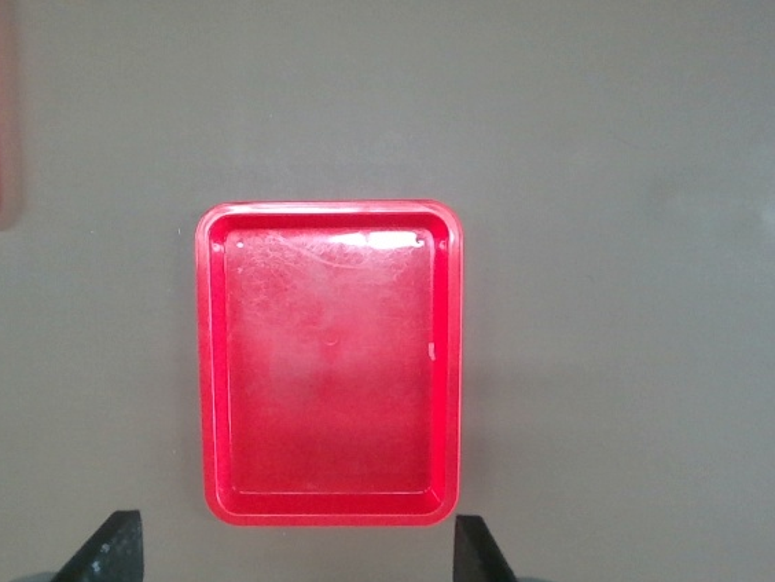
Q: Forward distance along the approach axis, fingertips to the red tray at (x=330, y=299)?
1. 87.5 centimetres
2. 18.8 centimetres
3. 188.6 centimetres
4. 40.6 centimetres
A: 4
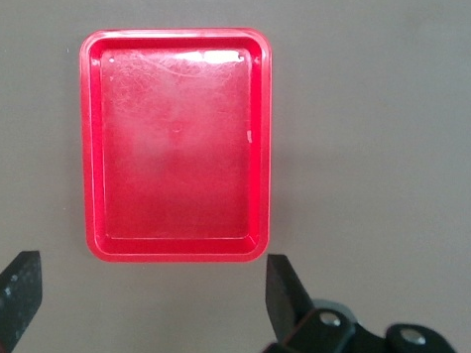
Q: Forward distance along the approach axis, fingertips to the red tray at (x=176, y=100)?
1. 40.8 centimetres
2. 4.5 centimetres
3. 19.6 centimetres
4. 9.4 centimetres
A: 1
